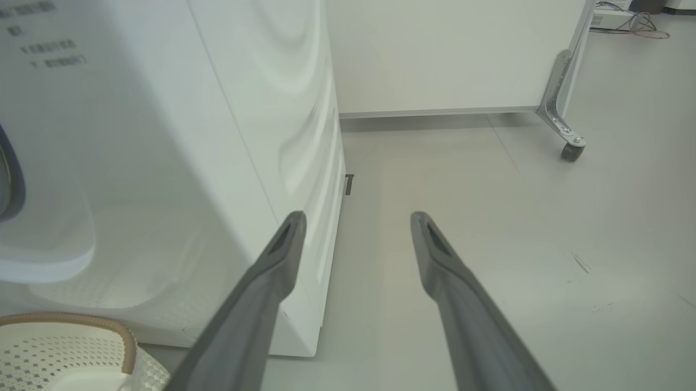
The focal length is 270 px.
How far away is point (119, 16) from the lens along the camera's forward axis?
99mm

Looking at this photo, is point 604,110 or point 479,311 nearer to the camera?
point 479,311

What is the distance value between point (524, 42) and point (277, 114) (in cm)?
76.6

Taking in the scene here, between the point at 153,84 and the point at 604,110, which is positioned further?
the point at 604,110

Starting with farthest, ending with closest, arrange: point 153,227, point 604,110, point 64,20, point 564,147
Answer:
point 604,110 > point 564,147 > point 153,227 > point 64,20

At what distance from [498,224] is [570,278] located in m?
0.162

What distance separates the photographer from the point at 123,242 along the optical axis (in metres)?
0.206

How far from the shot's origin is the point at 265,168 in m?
0.225

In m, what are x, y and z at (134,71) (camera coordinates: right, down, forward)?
(-0.094, -0.064, 0.112)

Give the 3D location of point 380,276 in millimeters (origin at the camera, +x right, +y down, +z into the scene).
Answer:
(62, 115, 513)

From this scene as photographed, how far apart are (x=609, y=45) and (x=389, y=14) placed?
1.782 metres

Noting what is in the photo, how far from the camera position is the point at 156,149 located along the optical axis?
0.459ft

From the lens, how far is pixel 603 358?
37.4cm

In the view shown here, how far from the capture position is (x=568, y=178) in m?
0.658

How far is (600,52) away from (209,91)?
210.2 cm

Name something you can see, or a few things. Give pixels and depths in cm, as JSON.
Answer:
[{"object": "caster wheel", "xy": [571, 150], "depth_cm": 67.5}, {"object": "white panel", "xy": [435, 54], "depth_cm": 71.0}]

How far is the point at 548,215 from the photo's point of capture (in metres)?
0.579

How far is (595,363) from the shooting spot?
1.217 ft
